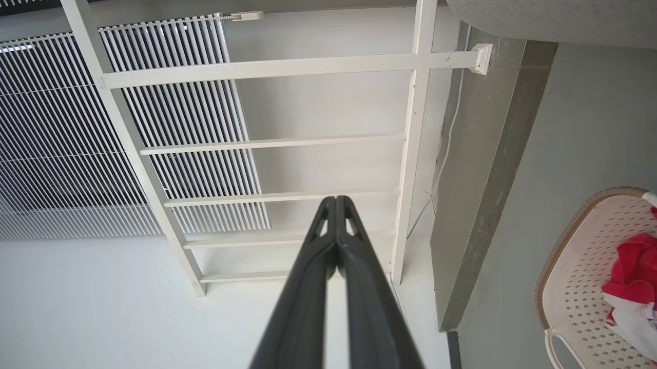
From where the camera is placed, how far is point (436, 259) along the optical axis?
105.2cm

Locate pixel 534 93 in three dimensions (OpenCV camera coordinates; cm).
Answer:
(46.4, -20.4, 55.2)

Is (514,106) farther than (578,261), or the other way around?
(514,106)

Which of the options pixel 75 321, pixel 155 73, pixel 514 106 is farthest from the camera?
pixel 75 321

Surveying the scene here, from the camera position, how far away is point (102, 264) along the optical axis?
45.74 inches

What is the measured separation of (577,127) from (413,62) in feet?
1.250

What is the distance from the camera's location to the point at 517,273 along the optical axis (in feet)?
2.200

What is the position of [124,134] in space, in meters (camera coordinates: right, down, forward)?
(-0.615, -0.146, 0.734)

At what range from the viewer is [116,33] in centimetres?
69.0

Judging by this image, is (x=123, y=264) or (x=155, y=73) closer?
(x=155, y=73)

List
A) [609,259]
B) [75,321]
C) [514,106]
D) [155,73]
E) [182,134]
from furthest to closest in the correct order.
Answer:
[75,321], [182,134], [155,73], [514,106], [609,259]

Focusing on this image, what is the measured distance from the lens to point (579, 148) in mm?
475

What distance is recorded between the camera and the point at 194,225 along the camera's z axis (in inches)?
41.55

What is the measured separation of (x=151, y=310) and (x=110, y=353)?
0.245 metres

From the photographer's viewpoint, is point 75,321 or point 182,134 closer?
point 182,134

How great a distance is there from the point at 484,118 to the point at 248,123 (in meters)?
0.804

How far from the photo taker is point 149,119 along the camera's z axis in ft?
2.616

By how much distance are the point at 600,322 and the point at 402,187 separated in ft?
1.774

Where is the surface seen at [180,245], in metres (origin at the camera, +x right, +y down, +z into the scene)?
(-0.579, 0.246, 0.965)

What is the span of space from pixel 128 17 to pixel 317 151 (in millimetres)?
744

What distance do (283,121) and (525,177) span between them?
80.0cm

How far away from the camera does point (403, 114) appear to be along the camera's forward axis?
3.188 feet

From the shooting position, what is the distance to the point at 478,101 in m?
0.690
